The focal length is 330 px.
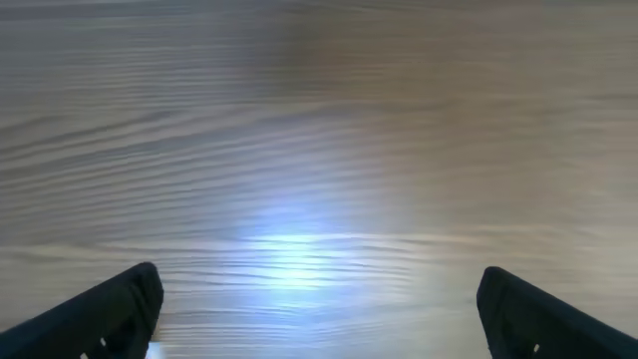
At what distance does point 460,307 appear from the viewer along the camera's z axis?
0.32 meters

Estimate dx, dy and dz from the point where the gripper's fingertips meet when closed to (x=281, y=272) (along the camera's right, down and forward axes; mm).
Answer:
(-35, 55, 213)

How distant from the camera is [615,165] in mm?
311

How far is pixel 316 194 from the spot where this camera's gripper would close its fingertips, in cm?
20.9

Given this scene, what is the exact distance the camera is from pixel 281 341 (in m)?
0.32

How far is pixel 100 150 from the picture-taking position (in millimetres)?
300

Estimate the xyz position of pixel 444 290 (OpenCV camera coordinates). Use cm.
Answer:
(12.4, 10.6, 31.9)

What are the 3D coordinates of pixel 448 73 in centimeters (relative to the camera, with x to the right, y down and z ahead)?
(12.0, -10.1, 30.0)

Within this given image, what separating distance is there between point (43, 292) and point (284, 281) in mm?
232

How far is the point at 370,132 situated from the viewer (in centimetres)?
30.3

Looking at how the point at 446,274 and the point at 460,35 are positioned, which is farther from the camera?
the point at 446,274

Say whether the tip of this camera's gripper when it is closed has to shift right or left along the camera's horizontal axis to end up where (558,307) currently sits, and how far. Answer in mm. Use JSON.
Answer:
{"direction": "right", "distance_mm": 54}

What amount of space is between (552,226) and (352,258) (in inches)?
7.79

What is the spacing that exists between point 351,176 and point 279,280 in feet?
0.40

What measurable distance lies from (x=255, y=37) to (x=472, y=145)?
0.22 m

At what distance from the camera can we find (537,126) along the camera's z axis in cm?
30.6

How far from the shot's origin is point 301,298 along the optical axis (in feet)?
1.03

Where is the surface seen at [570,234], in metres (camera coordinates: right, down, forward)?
(0.248, 0.051, 0.317)

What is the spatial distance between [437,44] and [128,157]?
30.3 cm

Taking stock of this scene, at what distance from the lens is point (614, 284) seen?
12.70 inches

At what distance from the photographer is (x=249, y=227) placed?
30.9cm

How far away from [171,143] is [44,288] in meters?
0.19

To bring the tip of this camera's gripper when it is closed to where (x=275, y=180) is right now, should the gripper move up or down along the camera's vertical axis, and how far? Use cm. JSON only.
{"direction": "up", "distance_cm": 3.2}
